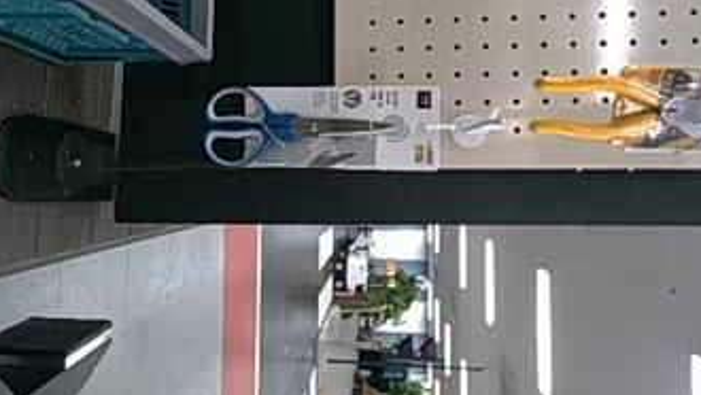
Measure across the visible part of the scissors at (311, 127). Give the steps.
Actual span: about 16.6 cm
Endpoints: (211, 127), (394, 127)
Apparent span = 394 - 211 = 183 px
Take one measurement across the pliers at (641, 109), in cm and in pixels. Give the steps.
Actual span: about 4.7 cm
Endpoints: (637, 140), (645, 83)
Apparent span = sqrt((645 - 637)^2 + (140 - 83)^2) = 58 px
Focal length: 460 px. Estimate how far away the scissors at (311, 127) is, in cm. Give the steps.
Distance = focal length * actual span / apparent span = 460 * 16.6 / 183 = 41.7 cm
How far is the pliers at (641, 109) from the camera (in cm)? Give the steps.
Distance = focal length * actual span / apparent span = 460 * 4.7 / 58 = 37.3 cm
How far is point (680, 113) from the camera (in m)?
0.367
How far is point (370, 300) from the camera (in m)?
3.551
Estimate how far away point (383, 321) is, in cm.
354.1
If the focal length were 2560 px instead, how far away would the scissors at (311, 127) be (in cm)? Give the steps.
Distance = focal length * actual span / apparent span = 2560 * 16.6 / 183 = 232.2 cm
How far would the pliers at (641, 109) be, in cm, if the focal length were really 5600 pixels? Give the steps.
Distance = focal length * actual span / apparent span = 5600 * 4.7 / 58 = 453.8 cm
